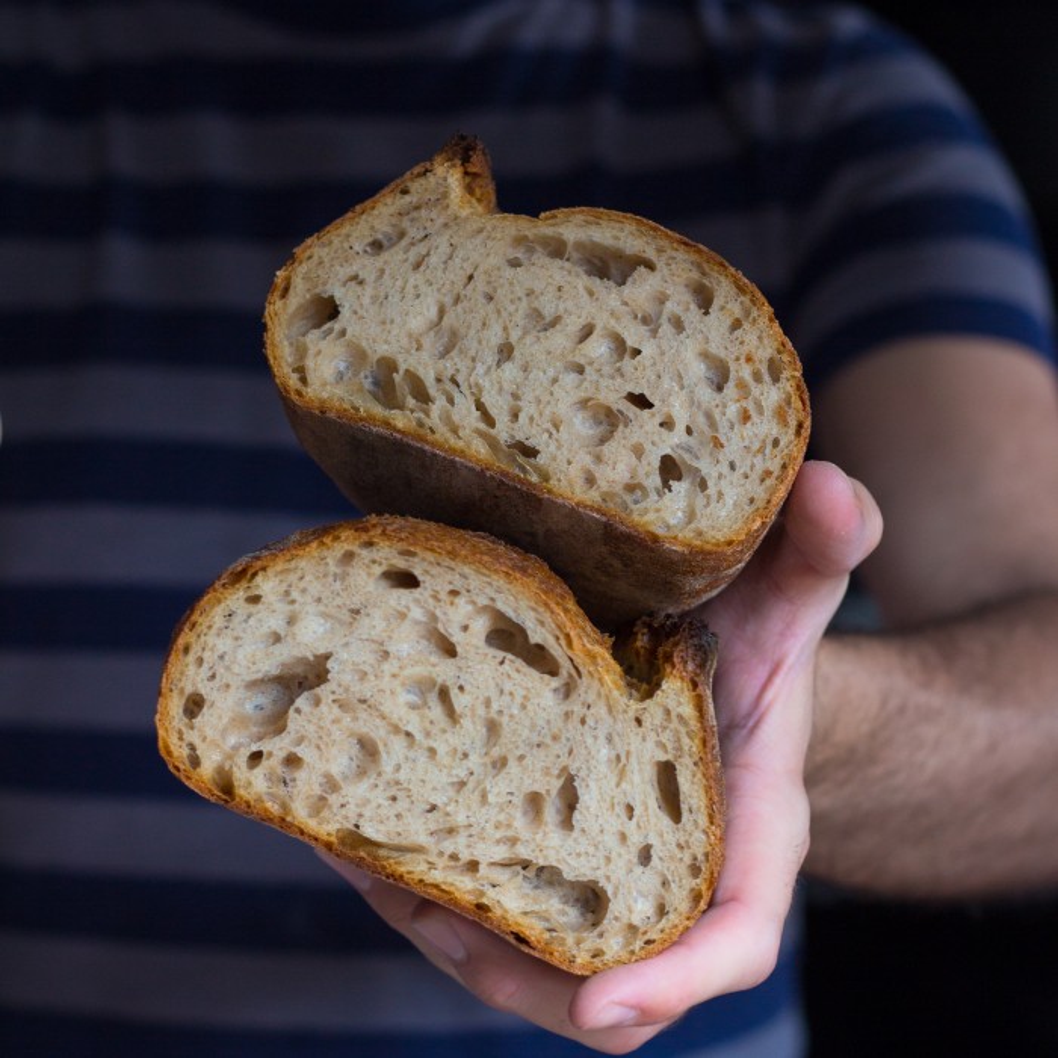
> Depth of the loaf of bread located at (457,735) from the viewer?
Its depth is about 48.6 cm.
